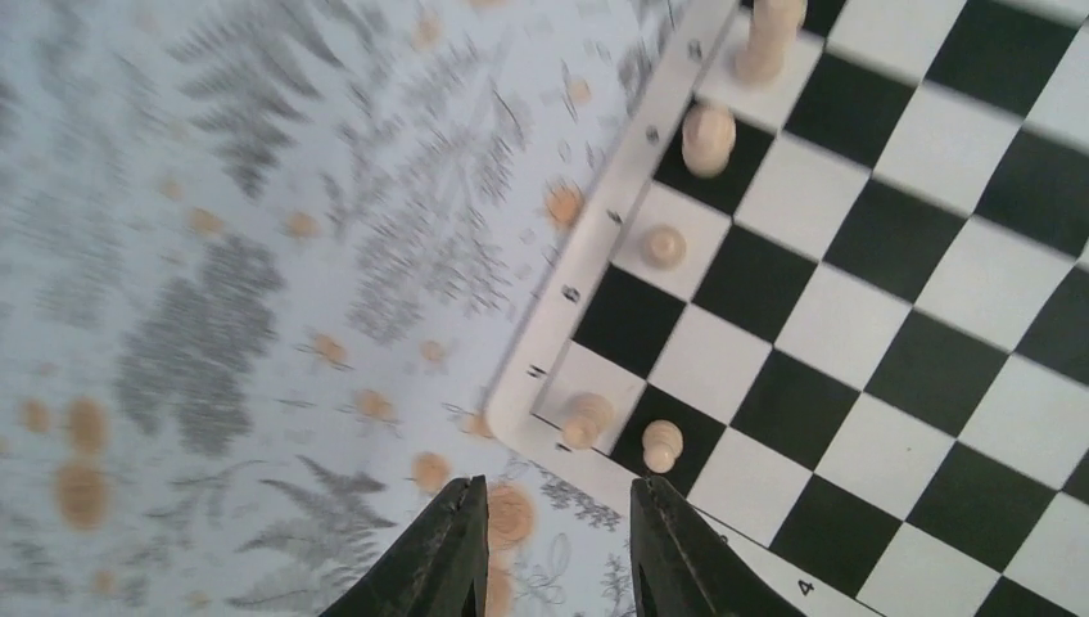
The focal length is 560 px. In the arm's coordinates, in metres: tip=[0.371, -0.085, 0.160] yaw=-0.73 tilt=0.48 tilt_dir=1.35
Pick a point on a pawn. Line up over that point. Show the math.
Pawn: at (591, 408)
Where the gripper would land: (641, 380)
Error right in the image ≈ -0.020 m
Error up in the image ≈ -0.011 m
Image right, in the arm's axes = (cos(yaw), sin(yaw)) = (cos(-0.73), sin(-0.73)) = (0.745, -0.667)
Image up, in the arm's axes = (-sin(yaw), cos(yaw)) = (0.667, 0.745)
Move = error right * image right + error up * image up = -0.020 * (0.745, -0.667) + (-0.011) * (0.667, 0.745) = (-0.022, 0.005) m
New position = tip + move = (0.371, -0.085) + (-0.022, 0.005) = (0.349, -0.080) m
Distance to move = sqrt((-0.022)^2 + 0.005^2) = 0.023 m
Already lined up (within 0.02 m)? 0.023 >= 0.02, so no
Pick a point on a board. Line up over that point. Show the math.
Board: at (852, 347)
Where the gripper would land: (641, 380)
Error right in the image ≈ 0.081 m
Error up in the image ≈ 0.015 m
Image right, in the arm's axes = (cos(yaw), sin(yaw)) = (cos(-0.73), sin(-0.73)) = (0.745, -0.667)
Image up, in the arm's axes = (-sin(yaw), cos(yaw)) = (0.667, 0.745)
Move = error right * image right + error up * image up = 0.081 * (0.745, -0.667) + 0.015 * (0.667, 0.745) = (0.070, -0.043) m
New position = tip + move = (0.371, -0.085) + (0.070, -0.043) = (0.441, -0.128) m
Distance to move = sqrt(0.070^2 + (-0.043)^2) = 0.082 m
Already lined up (within 0.02 m)? 0.082 >= 0.02, so no
